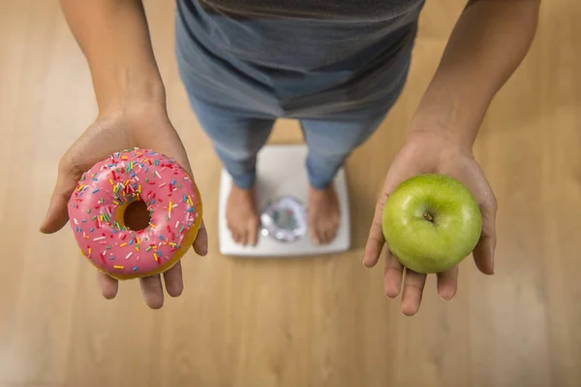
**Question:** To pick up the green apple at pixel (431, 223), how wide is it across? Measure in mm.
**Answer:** 76 millimetres

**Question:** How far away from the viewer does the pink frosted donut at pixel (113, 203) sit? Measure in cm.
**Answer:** 66.0 centimetres

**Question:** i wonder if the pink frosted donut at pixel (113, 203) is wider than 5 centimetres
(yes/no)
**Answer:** Yes

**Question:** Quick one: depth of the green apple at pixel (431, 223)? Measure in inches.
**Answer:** 25.2 inches

